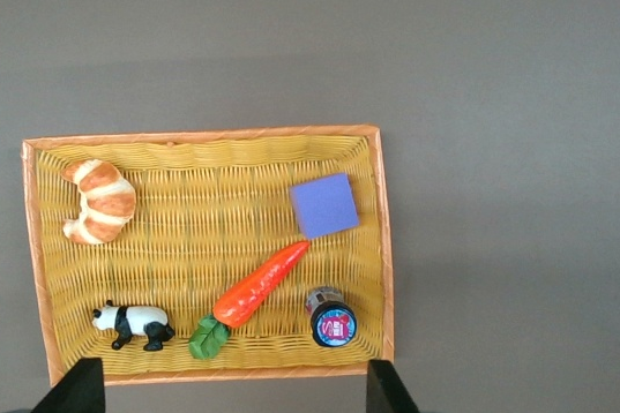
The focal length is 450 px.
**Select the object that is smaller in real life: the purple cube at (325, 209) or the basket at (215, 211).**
the purple cube

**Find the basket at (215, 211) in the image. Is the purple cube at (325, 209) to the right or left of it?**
right

